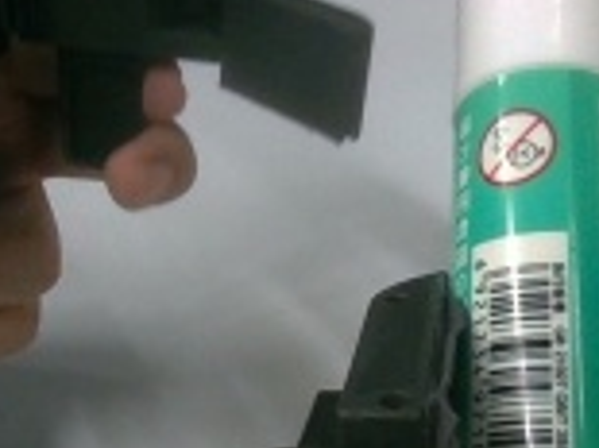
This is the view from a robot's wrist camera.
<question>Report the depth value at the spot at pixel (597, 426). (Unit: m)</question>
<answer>0.073 metres</answer>
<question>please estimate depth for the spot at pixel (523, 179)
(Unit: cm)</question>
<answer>8.5 centimetres</answer>
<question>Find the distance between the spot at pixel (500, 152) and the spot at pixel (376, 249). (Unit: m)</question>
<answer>0.235 metres</answer>
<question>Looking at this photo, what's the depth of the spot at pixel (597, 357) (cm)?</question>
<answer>7.6 centimetres</answer>
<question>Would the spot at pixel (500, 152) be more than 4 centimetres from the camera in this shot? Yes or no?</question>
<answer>yes</answer>
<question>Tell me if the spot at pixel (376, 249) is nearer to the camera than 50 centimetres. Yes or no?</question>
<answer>yes</answer>
